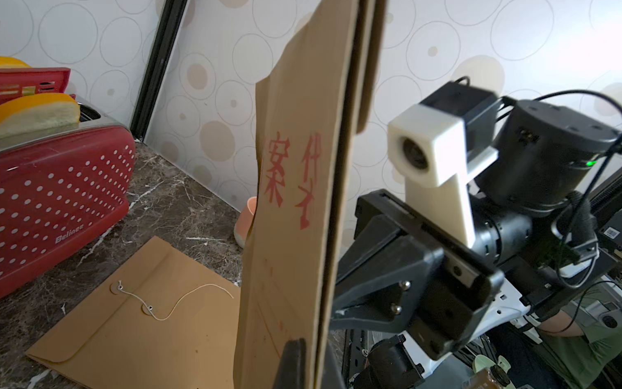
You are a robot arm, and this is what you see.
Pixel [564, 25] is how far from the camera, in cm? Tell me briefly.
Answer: Measured from the camera, pixel [564, 25] is 53.1 cm away.
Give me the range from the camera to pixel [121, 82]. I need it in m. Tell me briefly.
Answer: Measured from the camera, pixel [121, 82] is 0.651 m away.
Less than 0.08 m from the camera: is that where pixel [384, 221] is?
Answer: no
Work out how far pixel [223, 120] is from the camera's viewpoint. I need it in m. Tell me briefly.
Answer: From the lens, pixel [223, 120] is about 0.731 m away.
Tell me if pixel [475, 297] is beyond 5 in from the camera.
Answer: yes
